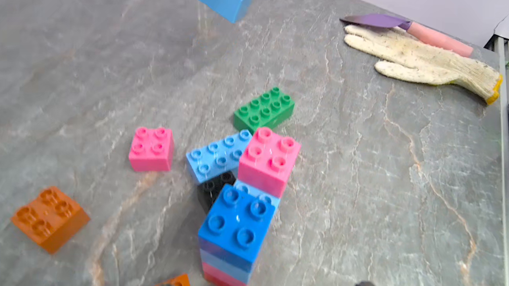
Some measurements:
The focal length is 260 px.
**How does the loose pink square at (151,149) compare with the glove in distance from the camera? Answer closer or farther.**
Closer

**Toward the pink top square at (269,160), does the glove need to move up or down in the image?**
Down

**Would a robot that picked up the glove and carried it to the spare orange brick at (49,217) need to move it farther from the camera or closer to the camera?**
Closer

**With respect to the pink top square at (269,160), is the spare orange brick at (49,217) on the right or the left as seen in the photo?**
Left

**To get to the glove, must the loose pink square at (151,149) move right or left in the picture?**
Right

